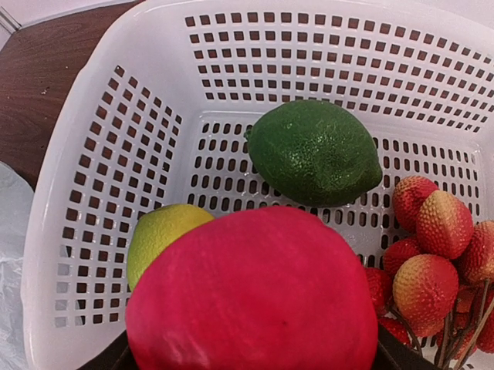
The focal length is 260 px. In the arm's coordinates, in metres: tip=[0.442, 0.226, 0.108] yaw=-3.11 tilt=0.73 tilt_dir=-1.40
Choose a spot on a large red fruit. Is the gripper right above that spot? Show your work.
Large red fruit: at (261, 289)
Spot straight below the gripper: (255, 323)
Offset right in the picture ~ 0.007 m
Offset up in the picture ~ 0.018 m
Picture right, in the arm's axes = (cos(yaw), sin(yaw)) = (cos(-3.11), sin(-3.11)) = (-1.000, -0.032)
Picture up, in the arm's axes = (-sin(yaw), cos(yaw)) = (0.032, -1.000)
Move = offset right * picture right + offset up * picture up = 0.007 * (-1.000, -0.032) + 0.018 * (0.032, -1.000) = (-0.006, -0.018) m
New position = tip + move = (0.442, 0.226) + (-0.006, -0.018) = (0.436, 0.208) m
Length of the move = sqrt((-0.006)**2 + (-0.018)**2) = 0.019 m
Lined up (within 0.02 m)? 0.019 < 0.02, so yes
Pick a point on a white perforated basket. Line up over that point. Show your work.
White perforated basket: at (167, 95)
Spot straight below the gripper: (255, 323)
Offset right in the picture ~ -0.069 m
Offset up in the picture ~ 0.145 m
Picture right, in the arm's axes = (cos(yaw), sin(yaw)) = (cos(-3.11), sin(-3.11)) = (-1.000, -0.032)
Picture up, in the arm's axes = (-sin(yaw), cos(yaw)) = (0.032, -1.000)
Move = offset right * picture right + offset up * picture up = -0.069 * (-1.000, -0.032) + 0.145 * (0.032, -1.000) = (0.074, -0.143) m
New position = tip + move = (0.442, 0.226) + (0.074, -0.143) = (0.516, 0.083) m
Length of the move = sqrt(0.074**2 + (-0.143)**2) = 0.161 m
Lined up before moving (within 0.02 m)? 0.161 >= 0.02, so no
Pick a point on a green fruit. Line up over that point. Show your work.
Green fruit: at (311, 149)
Spot straight below the gripper: (255, 323)
Offset right in the picture ~ 0.030 m
Offset up in the picture ~ 0.083 m
Picture right, in the arm's axes = (cos(yaw), sin(yaw)) = (cos(-3.11), sin(-3.11)) = (-1.000, -0.032)
Picture up, in the arm's axes = (-sin(yaw), cos(yaw)) = (0.032, -1.000)
Move = offset right * picture right + offset up * picture up = 0.030 * (-1.000, -0.032) + 0.083 * (0.032, -1.000) = (-0.027, -0.084) m
New position = tip + move = (0.442, 0.226) + (-0.027, -0.084) = (0.415, 0.142) m
Length of the move = sqrt((-0.027)**2 + (-0.084)**2) = 0.088 m
Lined up before moving (within 0.02 m)? 0.088 >= 0.02, so no
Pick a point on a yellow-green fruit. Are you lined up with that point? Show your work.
Yellow-green fruit: at (164, 225)
Spot straight below the gripper: (255, 323)
Offset right in the picture ~ -0.050 m
Offset up in the picture ~ 0.044 m
Picture right, in the arm's axes = (cos(yaw), sin(yaw)) = (cos(-3.11), sin(-3.11)) = (-1.000, -0.032)
Picture up, in the arm's axes = (-sin(yaw), cos(yaw)) = (0.032, -1.000)
Move = offset right * picture right + offset up * picture up = -0.050 * (-1.000, -0.032) + 0.044 * (0.032, -1.000) = (0.051, -0.042) m
New position = tip + move = (0.442, 0.226) + (0.051, -0.042) = (0.493, 0.184) m
Length of the move = sqrt(0.051**2 + (-0.042)**2) = 0.066 m
Lined up (within 0.02 m)? 0.066 >= 0.02, so no
